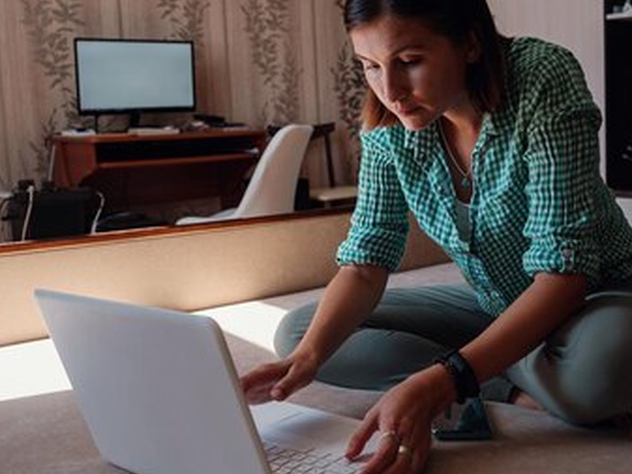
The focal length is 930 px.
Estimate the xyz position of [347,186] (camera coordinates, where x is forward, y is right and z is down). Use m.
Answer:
(5.50, 0.19, -0.30)

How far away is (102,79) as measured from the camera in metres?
4.58

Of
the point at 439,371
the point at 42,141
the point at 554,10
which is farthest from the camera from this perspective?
the point at 42,141

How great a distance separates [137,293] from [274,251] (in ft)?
1.17

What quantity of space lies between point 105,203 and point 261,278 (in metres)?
2.68

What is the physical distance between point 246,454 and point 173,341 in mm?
136

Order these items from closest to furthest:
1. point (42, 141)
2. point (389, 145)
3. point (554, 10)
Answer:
1. point (389, 145)
2. point (554, 10)
3. point (42, 141)

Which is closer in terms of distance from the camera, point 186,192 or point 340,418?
point 340,418

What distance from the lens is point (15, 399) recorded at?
1538 millimetres

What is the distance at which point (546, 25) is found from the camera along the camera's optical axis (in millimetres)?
3932

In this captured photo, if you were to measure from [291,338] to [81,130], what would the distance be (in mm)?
3305

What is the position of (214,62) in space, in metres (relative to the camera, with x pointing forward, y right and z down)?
(5.10, -0.54, -0.94)

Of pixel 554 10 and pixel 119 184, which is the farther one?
pixel 119 184

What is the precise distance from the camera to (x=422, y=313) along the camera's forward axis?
5.18 ft

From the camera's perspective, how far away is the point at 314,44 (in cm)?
547

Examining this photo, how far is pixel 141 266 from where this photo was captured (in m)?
2.05

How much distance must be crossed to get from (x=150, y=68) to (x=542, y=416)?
12.4 feet

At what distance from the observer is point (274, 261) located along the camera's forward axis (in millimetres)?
2252

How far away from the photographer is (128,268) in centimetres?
204

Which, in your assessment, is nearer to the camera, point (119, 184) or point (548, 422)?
point (548, 422)

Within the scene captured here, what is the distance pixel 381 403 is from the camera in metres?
1.06

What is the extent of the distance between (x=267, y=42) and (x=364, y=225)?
158 inches

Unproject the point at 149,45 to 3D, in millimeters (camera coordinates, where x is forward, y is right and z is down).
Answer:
(4714, -819, -947)
